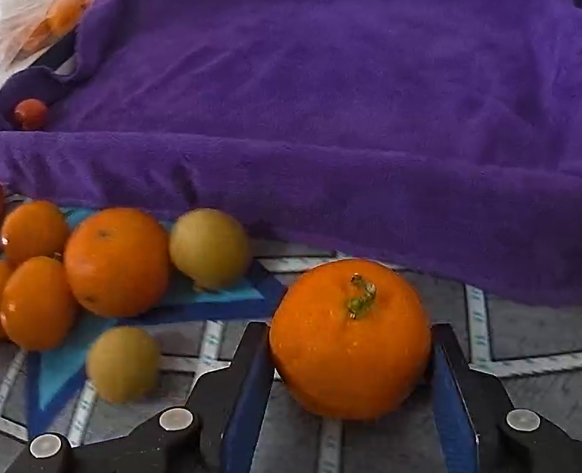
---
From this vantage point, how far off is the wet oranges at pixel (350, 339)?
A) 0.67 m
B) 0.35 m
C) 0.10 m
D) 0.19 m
C
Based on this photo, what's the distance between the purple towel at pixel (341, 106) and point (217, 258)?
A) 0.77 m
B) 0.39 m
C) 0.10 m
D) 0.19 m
C
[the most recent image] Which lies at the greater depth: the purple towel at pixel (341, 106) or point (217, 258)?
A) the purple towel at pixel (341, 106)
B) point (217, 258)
A
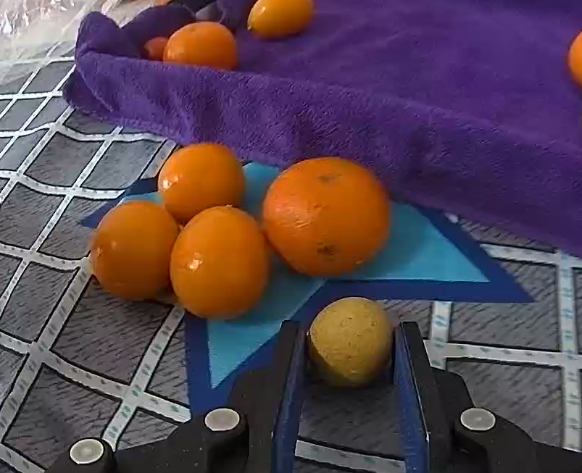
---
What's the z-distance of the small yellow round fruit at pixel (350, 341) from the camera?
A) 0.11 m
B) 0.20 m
A
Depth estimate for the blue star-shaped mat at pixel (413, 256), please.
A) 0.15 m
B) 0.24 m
A
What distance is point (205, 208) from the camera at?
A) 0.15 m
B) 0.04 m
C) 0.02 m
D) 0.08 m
A
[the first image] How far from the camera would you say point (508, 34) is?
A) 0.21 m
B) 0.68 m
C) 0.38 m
A
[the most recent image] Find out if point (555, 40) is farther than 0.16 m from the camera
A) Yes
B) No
A
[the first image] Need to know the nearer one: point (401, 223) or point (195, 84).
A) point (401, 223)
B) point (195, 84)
A
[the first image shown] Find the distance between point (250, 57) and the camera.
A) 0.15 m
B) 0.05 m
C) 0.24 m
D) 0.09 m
C
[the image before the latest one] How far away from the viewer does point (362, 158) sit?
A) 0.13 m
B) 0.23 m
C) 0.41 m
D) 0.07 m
A
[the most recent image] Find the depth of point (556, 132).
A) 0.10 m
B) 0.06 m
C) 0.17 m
C
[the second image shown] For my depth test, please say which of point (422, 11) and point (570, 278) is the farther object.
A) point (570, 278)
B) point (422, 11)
B
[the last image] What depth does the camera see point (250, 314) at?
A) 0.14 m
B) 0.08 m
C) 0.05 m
A
